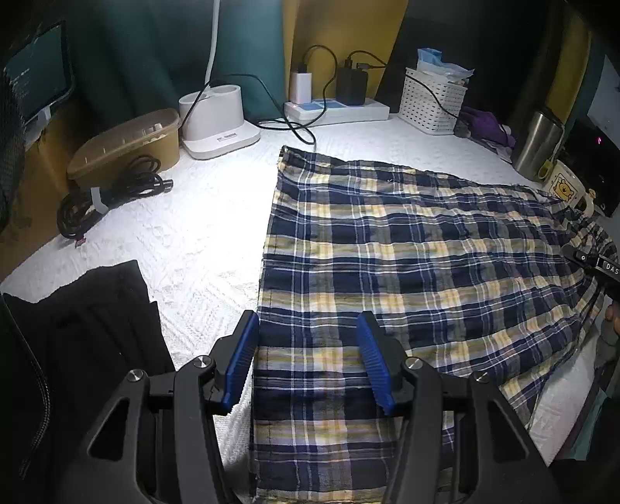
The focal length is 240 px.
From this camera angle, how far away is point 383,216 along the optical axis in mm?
193

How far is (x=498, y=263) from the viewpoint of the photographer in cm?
16.1

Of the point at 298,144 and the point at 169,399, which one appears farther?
the point at 298,144

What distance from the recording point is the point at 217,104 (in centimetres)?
24.8

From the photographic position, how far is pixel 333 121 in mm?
338

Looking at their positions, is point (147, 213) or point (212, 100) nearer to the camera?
point (147, 213)

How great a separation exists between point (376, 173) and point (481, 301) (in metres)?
0.16

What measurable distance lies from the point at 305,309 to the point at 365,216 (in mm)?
96

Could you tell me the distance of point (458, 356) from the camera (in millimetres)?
128

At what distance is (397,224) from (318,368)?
0.13 metres

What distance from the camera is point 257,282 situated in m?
0.16

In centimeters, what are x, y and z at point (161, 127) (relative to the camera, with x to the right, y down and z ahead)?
(-17.5, -15.5, 21.4)

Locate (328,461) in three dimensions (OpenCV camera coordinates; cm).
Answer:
(1.0, 10.4, 8.8)

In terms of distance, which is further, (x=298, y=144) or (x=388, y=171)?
(x=298, y=144)

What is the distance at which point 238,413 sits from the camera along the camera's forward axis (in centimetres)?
11.1

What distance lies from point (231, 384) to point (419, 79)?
48.5 centimetres

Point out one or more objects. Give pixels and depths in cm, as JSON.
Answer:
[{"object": "brown tub", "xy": [124, 143], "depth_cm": 18.6}, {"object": "white textured table cover", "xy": [186, 240], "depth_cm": 18.0}]

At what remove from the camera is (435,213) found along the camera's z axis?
195mm
